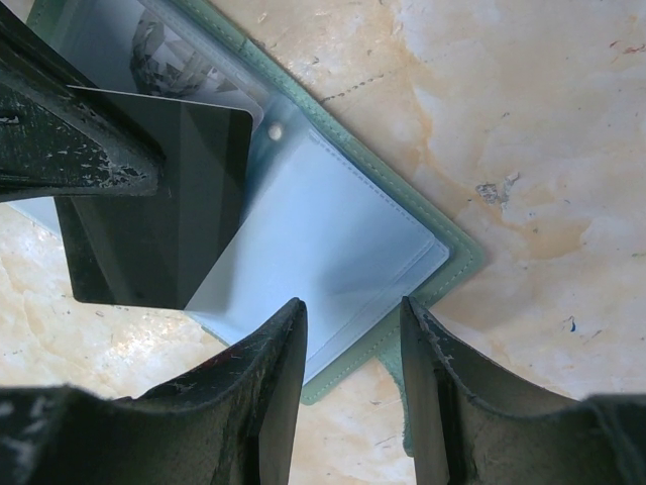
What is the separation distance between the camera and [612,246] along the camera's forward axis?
0.432 ft

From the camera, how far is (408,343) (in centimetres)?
11.9

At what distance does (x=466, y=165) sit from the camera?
13.4 cm

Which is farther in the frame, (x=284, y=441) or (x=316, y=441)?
(x=316, y=441)

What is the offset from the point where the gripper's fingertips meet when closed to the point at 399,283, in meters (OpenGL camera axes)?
(0.016, 0.007, -0.001)

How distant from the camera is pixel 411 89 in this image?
12.9cm

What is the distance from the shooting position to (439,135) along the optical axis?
5.22 inches

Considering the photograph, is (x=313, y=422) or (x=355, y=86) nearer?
(x=355, y=86)

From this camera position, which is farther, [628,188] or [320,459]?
[320,459]

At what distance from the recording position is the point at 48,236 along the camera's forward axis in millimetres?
191

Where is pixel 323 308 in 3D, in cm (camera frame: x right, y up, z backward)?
(0.1, -2.4, -16.1)

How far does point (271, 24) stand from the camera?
0.436 feet

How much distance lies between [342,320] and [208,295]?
0.050 metres

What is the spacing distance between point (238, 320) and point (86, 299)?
0.174ft

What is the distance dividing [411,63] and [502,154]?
0.039 metres

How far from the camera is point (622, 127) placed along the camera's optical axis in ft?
0.387

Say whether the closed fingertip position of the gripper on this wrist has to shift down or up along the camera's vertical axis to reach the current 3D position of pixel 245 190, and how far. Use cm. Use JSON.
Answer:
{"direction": "up", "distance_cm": 3.9}

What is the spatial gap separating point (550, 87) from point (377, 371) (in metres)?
0.121

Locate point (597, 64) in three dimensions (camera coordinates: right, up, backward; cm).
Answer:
(7.6, 4.9, -11.3)

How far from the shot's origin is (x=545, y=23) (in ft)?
0.371

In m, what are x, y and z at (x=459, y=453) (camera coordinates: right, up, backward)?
(0.019, -0.029, -0.059)

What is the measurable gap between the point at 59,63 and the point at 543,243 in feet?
0.477

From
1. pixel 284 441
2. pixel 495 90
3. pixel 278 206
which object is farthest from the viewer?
pixel 278 206

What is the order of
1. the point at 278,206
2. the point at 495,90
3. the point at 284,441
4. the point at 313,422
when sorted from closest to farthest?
1. the point at 284,441
2. the point at 495,90
3. the point at 278,206
4. the point at 313,422

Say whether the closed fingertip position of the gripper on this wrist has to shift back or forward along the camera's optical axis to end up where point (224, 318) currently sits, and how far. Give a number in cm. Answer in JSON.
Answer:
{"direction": "forward", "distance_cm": 2.6}

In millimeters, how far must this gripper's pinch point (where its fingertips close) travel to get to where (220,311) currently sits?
55

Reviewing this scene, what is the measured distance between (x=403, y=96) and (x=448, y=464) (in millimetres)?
103
